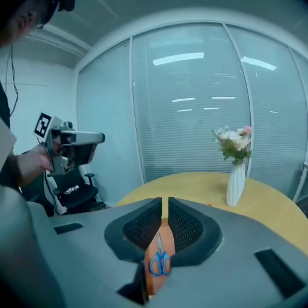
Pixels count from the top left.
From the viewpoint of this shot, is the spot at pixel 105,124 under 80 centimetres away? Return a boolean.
False
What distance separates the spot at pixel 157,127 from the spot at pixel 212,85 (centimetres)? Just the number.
62.3
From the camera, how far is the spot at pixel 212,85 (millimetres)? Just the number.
557
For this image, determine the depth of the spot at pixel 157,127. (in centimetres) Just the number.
82.7
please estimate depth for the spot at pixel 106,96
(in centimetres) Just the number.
94.5
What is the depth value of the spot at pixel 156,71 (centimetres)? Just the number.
69.2
